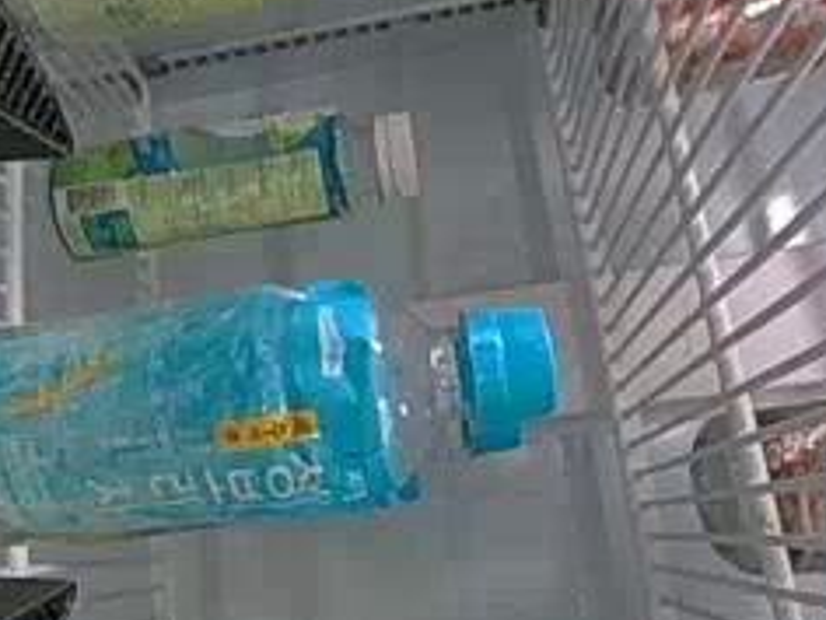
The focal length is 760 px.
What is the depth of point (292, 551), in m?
0.470
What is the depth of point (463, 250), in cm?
50.1
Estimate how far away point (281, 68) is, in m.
0.528
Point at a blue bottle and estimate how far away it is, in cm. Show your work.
Pixel: (267, 404)
Edges: (159, 309), (181, 529)
Size in the image = √((181 - 159)² + (529 - 309)²) = 221 px
Actual size ≈ 5.9 cm
Depth = focal length × actual size / size in the image = 760 × 5.9 / 221 = 20.3 cm
